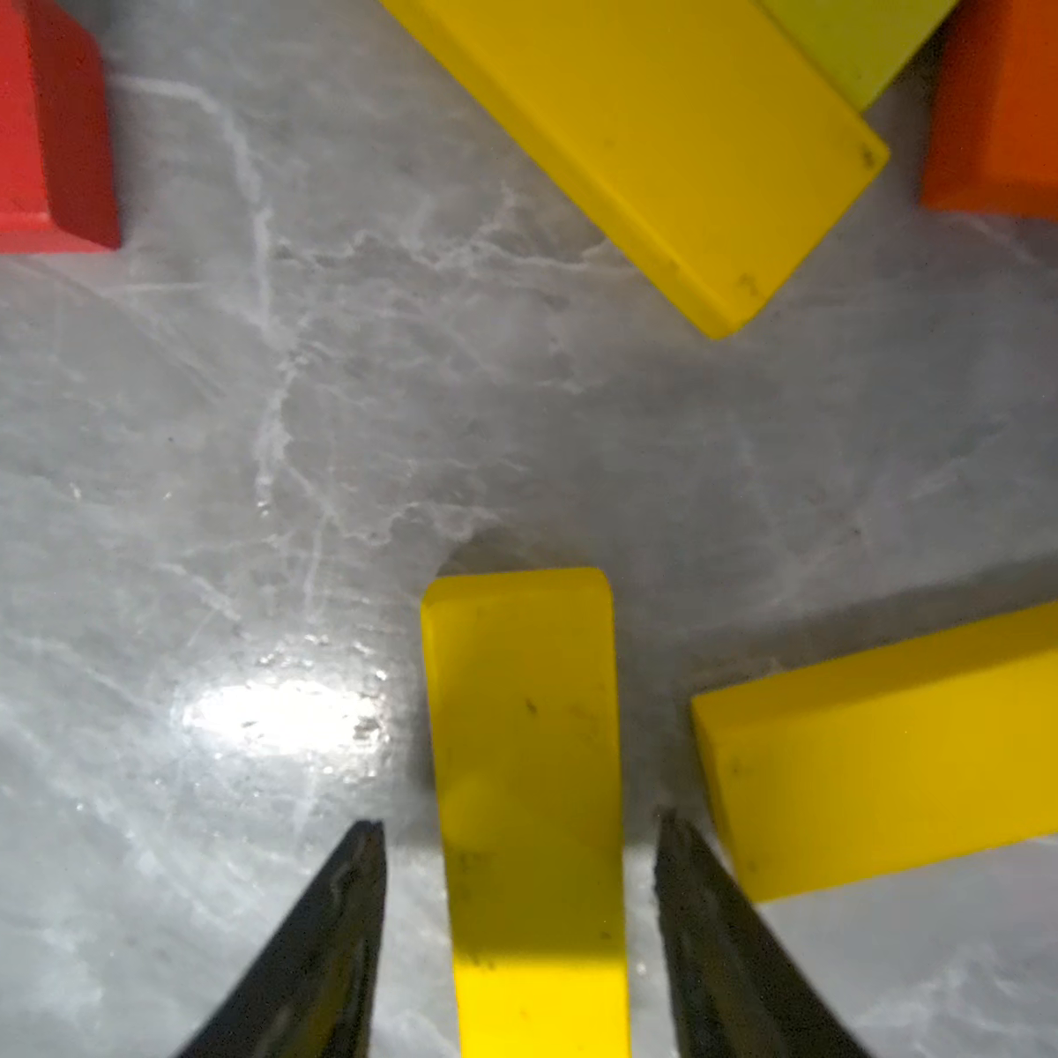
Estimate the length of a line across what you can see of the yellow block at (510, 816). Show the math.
Real size: about 2.9 cm
Edges: (440, 820), (621, 811)
Apparent size = sqrt((621 - 440)^2 + (820 - 811)^2) = 181 px
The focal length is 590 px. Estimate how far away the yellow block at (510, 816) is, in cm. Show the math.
Depth = focal length * real size / apparent size = 590 * 2.9 / 181 = 9.5 cm
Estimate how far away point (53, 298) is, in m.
0.098
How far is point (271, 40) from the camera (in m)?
0.091
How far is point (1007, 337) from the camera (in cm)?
9.7
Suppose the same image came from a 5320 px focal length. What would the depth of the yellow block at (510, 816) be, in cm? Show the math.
Depth = focal length * real size / apparent size = 5320 * 2.9 / 181 = 85.2 cm
